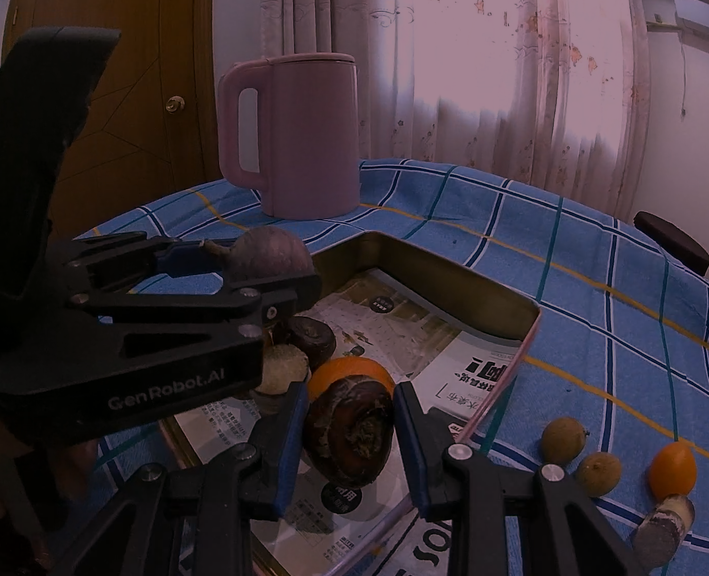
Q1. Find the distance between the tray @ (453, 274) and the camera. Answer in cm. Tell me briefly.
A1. That's 21.4 centimeters.

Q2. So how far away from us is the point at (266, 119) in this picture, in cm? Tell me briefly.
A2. 33.7 centimeters.

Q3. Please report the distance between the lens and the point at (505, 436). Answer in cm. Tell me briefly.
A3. About 14.8 centimeters from the camera.

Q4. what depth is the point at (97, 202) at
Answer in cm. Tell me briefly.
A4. Looks like 73.8 centimeters.

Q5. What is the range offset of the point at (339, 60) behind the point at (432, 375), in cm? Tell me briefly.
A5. Depth difference is 11.4 centimeters.

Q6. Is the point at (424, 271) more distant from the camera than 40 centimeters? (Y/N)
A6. N

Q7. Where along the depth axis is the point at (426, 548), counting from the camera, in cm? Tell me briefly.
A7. 10.1 centimeters from the camera.

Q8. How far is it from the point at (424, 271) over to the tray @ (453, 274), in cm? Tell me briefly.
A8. Roughly 2.5 centimeters.

